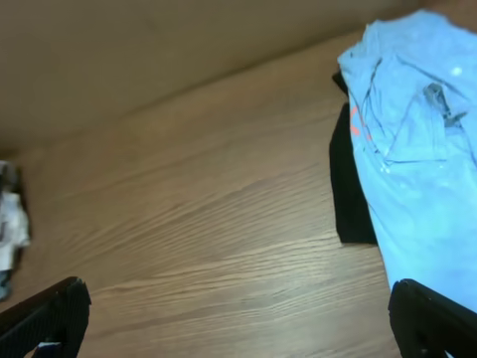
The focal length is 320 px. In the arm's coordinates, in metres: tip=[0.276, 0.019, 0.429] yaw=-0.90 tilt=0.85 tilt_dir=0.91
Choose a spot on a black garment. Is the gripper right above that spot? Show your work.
Black garment: pixel (355, 229)
Going straight down, the gripper lands at: (315, 306)
Gap right in the picture ≈ 0.070 m
Gap up in the picture ≈ 0.113 m
Picture right, in the arm's axes = (cos(yaw), sin(yaw)) = (cos(-0.90), sin(-0.90)) = (0.622, -0.783)
Picture up, in the arm's axes = (-sin(yaw), cos(yaw)) = (0.783, 0.622)
Move = gap right × picture right + gap up × picture up = 0.070 × (0.622, -0.783) + 0.113 × (0.783, 0.622) = (0.132, 0.015) m
Goal = tip + move = (0.276, 0.019) + (0.132, 0.015) = (0.408, 0.034) m
Distance to move = √(0.132² + 0.015²) = 0.133 m
Lined up (within 0.02 m)? 0.133 ≥ 0.02, so no
